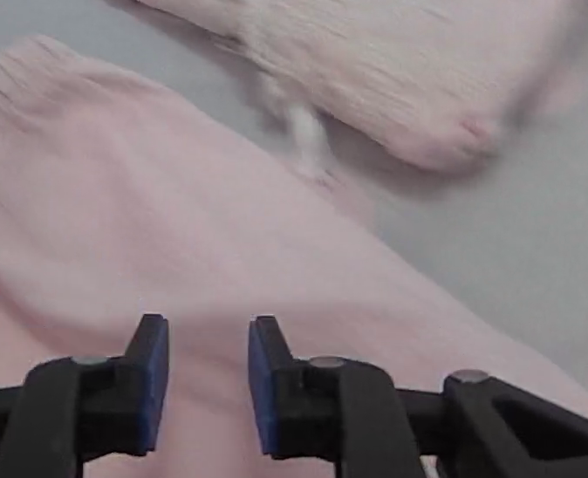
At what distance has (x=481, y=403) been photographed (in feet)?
0.28

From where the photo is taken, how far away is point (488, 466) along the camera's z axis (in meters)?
0.07

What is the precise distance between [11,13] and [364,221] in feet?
0.92

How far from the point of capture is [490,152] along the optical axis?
30.5 cm

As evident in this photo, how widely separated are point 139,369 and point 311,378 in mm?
27

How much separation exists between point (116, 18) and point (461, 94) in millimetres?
219

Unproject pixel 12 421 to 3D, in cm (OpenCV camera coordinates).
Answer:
(-3.4, 2.3, 7.2)

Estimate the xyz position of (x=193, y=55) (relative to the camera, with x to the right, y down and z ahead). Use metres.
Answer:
(-0.055, -0.102, 0.350)

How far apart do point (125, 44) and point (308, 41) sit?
12.5 cm

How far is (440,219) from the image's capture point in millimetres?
287

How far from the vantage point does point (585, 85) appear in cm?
32.6

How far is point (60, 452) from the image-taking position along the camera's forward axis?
68mm

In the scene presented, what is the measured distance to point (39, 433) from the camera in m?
0.07

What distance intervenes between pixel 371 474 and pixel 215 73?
0.30 m

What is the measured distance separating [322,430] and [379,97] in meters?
0.21

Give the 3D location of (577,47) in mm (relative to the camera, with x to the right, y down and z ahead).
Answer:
(168, -106, 342)

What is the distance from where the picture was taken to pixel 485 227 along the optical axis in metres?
0.28

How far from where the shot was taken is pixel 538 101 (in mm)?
321
